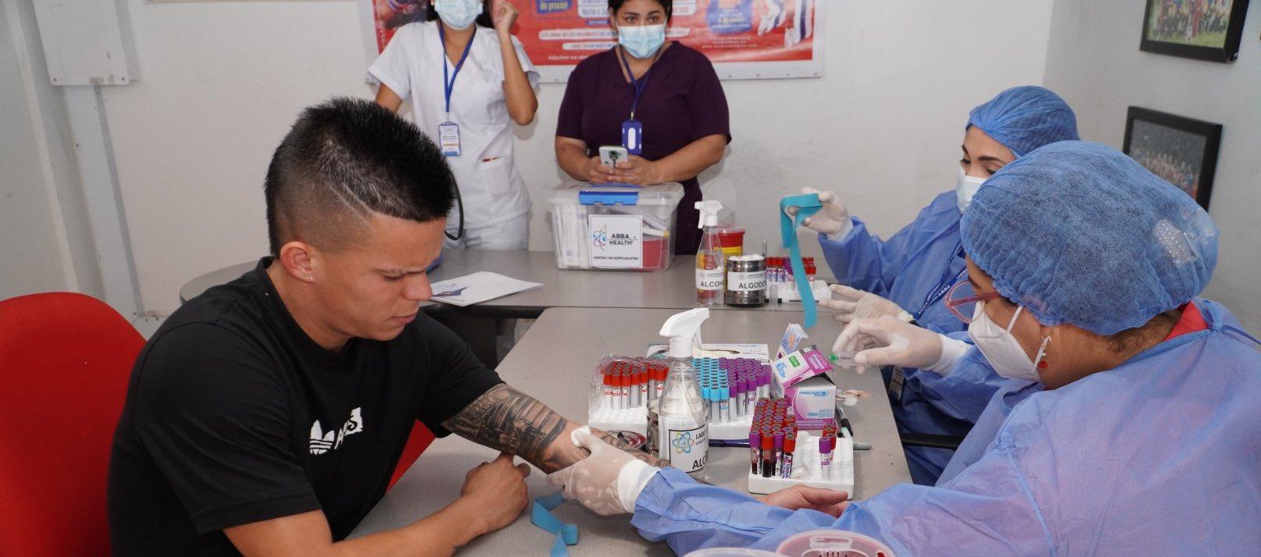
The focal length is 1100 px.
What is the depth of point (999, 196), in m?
1.20
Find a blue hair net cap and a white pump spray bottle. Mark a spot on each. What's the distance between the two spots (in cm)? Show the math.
Blue hair net cap: pixel (1088, 237), depth: about 112.9 cm
White pump spray bottle: pixel (683, 399), depth: about 141.0 cm
Gap across the image: about 44.8 cm
Depth gap = 141.0 - 112.9 = 28.1 cm
Total distance = sqrt(gap across the image^2 + depth gap^2) = sqrt(44.8^2 + 28.1^2) = 52.9 cm
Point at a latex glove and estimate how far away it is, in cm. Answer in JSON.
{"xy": [900, 344], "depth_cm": 164.5}
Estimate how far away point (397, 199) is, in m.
1.27
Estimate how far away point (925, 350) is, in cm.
164.9
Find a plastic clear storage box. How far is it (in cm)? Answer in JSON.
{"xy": [614, 225], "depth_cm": 236.4}
